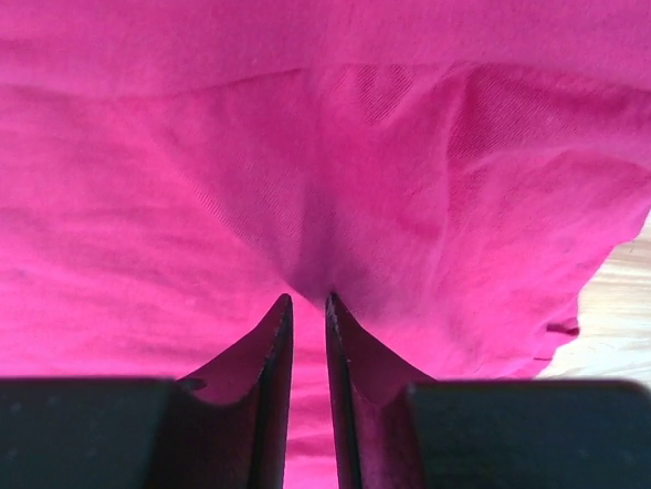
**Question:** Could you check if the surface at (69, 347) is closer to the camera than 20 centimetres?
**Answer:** Yep

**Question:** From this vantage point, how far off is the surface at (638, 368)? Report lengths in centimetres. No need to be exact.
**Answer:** Approx. 29 centimetres

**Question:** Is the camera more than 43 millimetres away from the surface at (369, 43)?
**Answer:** Yep

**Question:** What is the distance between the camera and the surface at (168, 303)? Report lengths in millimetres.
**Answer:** Approx. 152 millimetres

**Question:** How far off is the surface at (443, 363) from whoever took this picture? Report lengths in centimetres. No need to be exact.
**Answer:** Approx. 20 centimetres

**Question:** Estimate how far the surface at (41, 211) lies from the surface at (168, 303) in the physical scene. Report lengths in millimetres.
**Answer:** Approx. 52 millimetres

